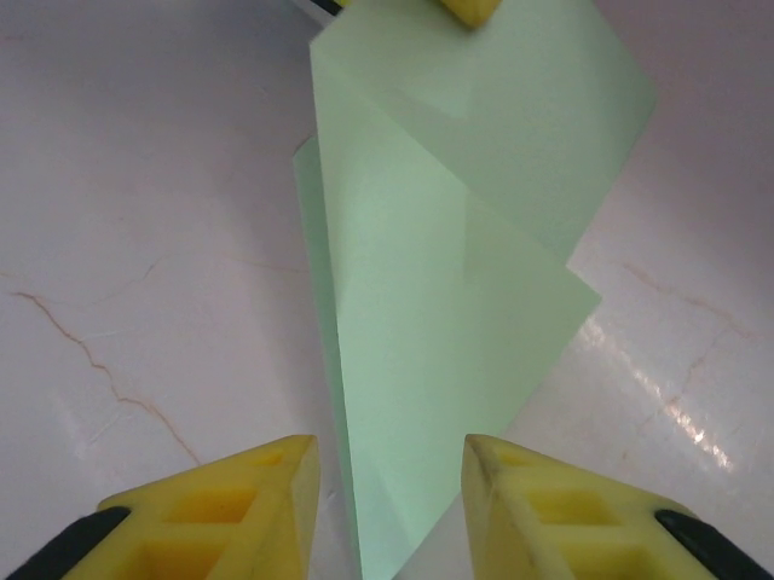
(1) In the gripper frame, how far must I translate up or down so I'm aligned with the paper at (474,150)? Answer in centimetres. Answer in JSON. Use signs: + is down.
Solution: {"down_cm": -4.6}
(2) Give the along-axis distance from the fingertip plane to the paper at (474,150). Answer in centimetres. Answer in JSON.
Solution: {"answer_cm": 7.4}
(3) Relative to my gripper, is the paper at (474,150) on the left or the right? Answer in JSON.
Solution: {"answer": "right"}
